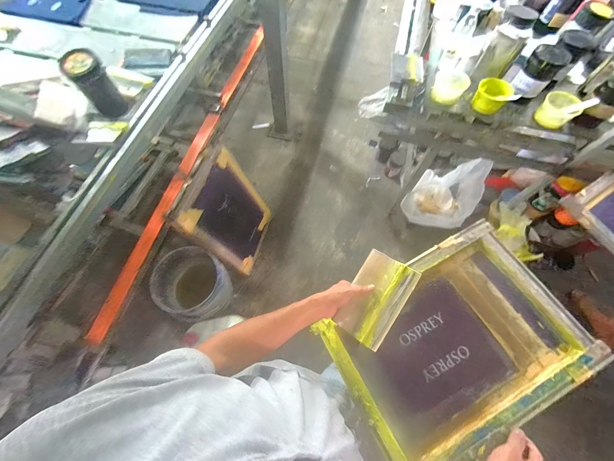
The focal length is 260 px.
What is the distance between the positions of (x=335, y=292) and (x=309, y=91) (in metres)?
1.887

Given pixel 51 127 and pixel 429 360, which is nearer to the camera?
pixel 429 360

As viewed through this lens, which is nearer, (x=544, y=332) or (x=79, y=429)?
(x=79, y=429)

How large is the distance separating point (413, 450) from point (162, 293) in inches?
40.84

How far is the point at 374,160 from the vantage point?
1.823 m

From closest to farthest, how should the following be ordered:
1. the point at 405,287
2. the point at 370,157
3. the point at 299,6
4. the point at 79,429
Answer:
the point at 79,429 → the point at 405,287 → the point at 370,157 → the point at 299,6

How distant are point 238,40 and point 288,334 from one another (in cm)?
234.5

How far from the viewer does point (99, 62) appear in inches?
30.76

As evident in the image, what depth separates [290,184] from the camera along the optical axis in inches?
69.46

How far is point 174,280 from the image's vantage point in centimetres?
123.8

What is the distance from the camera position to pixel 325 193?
173.6 centimetres

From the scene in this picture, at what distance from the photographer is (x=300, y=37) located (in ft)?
7.132

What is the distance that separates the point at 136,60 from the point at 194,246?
0.769 metres

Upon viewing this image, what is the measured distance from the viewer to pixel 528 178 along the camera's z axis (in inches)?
51.71

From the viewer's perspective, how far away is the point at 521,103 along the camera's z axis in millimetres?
932

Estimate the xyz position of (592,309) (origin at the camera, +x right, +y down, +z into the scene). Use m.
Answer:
(1.515, 0.418, 1.372)

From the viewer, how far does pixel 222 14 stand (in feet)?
3.573

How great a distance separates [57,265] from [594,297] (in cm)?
253.2

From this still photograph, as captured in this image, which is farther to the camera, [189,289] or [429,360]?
[189,289]

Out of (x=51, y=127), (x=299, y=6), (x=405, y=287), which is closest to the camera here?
(x=405, y=287)

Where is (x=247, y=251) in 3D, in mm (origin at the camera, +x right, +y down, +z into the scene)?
(-330, 114, 1429)

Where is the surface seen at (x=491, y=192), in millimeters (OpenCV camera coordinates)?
(1008, -209, 1409)

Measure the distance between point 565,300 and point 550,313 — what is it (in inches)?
45.74
